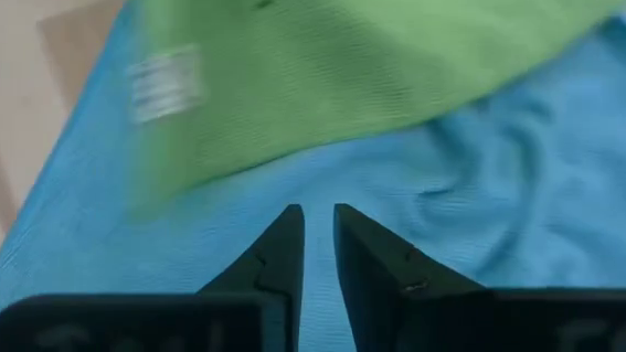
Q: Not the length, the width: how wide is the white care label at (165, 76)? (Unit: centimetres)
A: Just about 3.3 cm.
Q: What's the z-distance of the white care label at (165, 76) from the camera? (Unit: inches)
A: That's 6.6 in.
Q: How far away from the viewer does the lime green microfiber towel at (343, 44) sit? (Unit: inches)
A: The depth is 6.9 in.
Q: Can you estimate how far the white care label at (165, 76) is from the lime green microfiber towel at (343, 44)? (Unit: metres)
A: Roughly 0.087 m in a straight line.
